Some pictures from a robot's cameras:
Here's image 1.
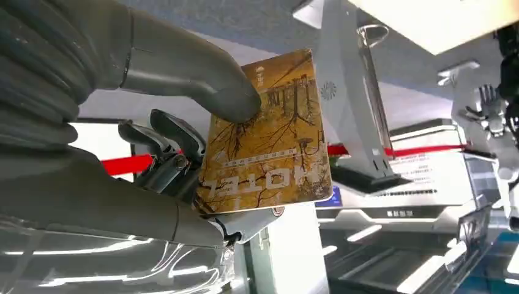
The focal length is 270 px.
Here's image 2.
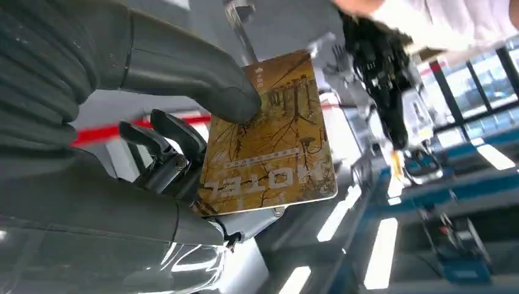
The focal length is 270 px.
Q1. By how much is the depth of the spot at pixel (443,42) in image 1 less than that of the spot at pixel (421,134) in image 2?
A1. 1.2 m.

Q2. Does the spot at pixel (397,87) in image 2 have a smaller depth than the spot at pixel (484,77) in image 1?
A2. Yes.

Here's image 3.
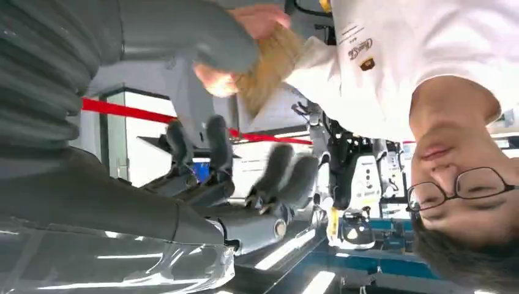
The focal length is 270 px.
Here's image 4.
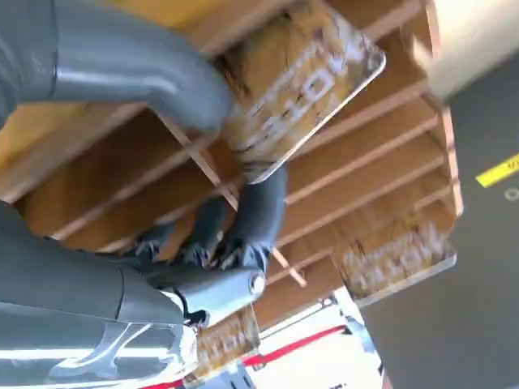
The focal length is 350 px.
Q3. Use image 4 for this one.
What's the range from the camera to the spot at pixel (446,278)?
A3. 0.3 m.

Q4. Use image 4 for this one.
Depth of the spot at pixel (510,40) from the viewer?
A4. 0.3 m.

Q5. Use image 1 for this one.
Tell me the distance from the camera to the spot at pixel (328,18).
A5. 1.5 m.

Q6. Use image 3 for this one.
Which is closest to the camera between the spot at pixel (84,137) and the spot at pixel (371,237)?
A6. The spot at pixel (371,237).

